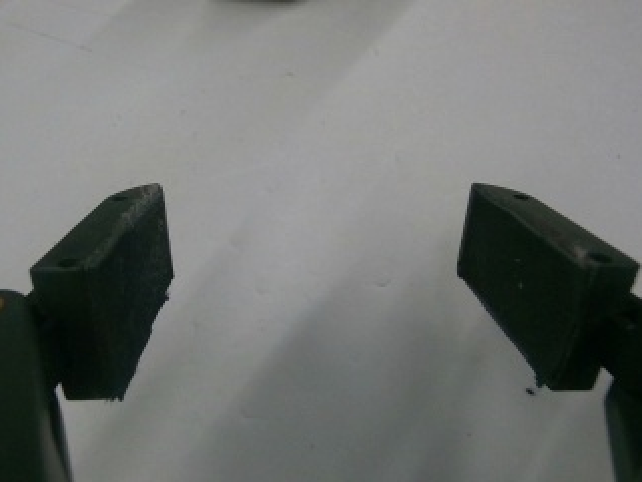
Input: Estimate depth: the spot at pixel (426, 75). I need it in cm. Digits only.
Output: 17.1
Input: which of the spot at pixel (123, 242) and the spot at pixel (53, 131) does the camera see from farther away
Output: spot at pixel (53, 131)
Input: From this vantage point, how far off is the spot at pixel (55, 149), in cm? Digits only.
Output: 19.9
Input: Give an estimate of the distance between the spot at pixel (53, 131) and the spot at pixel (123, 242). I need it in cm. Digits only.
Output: 16.6
